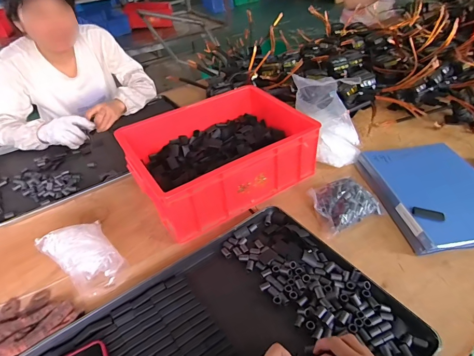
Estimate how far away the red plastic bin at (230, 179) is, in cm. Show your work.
Edge pixels: (155, 209), (319, 123)
Actual size ≈ 46.2 cm
Size in pixels = √((319 - 155)² + (209 - 123)²) = 185 px
Focal length ≈ 320 px
Depth = focal length · actual size / size in pixels = 320 · 46.2 / 185 = 79.9 cm
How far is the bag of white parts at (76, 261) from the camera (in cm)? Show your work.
Edge pixels: (61, 227), (106, 292)
Actual size ≈ 15.4 cm
Size in pixels = √((106 - 61)² + (292 - 227)²) = 79 px
Depth = focal length · actual size / size in pixels = 320 · 15.4 / 79 = 62.4 cm
